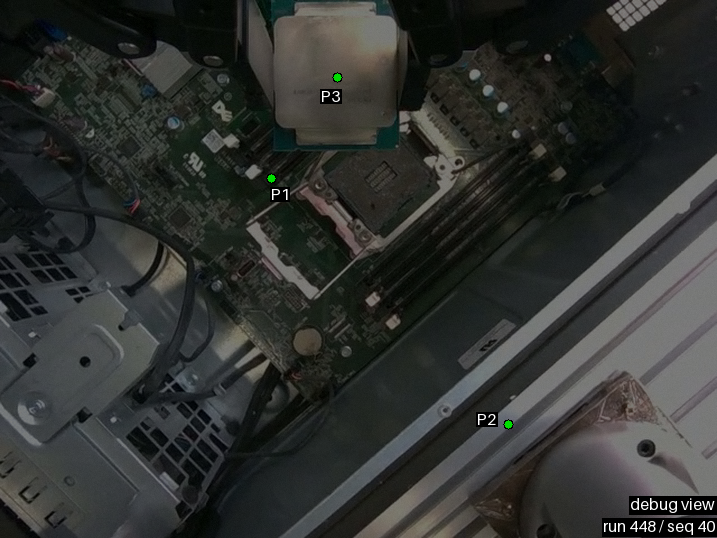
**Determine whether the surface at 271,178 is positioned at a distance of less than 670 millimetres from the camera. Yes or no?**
yes

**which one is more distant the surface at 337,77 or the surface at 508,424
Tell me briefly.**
The surface at 508,424 is the more distant one.

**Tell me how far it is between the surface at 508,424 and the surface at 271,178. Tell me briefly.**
approx 255 millimetres

